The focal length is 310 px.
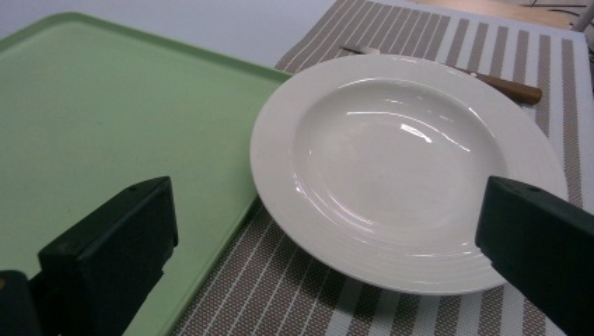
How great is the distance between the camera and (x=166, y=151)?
0.264 metres

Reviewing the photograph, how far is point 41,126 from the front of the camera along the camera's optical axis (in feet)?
0.926

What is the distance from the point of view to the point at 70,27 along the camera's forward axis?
389 mm

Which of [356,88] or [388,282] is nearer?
[388,282]

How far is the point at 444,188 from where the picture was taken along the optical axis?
0.752ft

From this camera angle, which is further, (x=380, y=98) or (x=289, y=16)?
(x=289, y=16)

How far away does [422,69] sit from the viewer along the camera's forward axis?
10.67 inches

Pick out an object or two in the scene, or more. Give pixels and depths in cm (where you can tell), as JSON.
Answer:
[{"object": "brown striped placemat", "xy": [280, 287], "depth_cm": 19.5}, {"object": "empty light green tray", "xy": [105, 105], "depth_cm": 29.9}, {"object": "knife", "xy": [502, 84]}, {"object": "white deep plate", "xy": [406, 168], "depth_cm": 24.0}]

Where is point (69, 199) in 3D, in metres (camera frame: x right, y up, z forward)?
(-0.176, -0.025, 0.234)

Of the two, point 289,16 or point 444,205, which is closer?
point 444,205

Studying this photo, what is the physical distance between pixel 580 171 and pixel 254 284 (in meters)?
0.273

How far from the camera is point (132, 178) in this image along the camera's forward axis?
0.247 m

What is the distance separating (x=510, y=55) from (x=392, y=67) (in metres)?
0.174

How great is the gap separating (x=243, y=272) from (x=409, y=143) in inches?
6.56

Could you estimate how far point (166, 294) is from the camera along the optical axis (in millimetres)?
192

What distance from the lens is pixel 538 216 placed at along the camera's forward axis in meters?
0.071

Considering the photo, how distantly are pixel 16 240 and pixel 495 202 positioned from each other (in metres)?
0.287

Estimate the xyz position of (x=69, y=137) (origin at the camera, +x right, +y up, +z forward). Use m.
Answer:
(-0.206, 0.027, 0.274)
